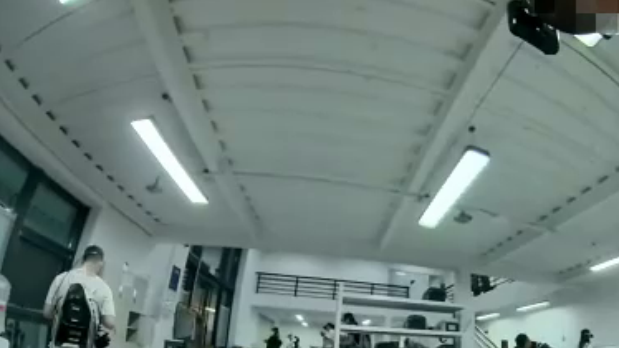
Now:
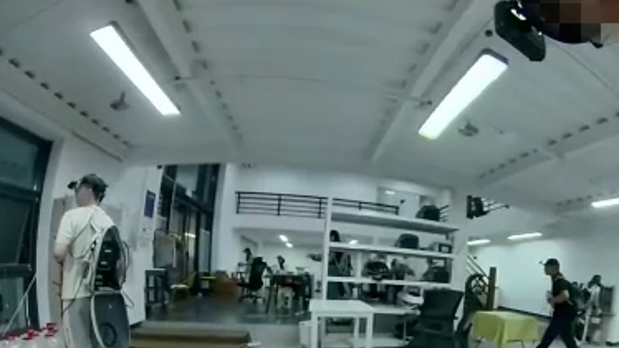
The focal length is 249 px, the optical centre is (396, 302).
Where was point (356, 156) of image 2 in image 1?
[366, 244]
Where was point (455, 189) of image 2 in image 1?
[460, 269]
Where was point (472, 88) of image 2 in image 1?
[462, 180]
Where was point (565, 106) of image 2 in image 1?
[549, 183]
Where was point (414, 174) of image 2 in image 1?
[420, 259]
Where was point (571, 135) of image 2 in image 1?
[560, 208]
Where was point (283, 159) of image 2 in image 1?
[300, 247]
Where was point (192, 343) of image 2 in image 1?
out of view
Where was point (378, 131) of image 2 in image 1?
[384, 222]
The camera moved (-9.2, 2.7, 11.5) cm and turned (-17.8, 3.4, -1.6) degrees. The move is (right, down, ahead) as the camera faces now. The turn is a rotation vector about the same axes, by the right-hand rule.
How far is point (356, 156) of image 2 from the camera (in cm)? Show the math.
Same point in image 1: (366, 244)
Lens distortion: too large to triangulate
Estimated depth ~ 361.3 cm
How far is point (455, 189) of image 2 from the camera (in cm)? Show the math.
Same point in image 1: (460, 269)
Lens distortion: too large to triangulate
Estimated depth ~ 418.5 cm
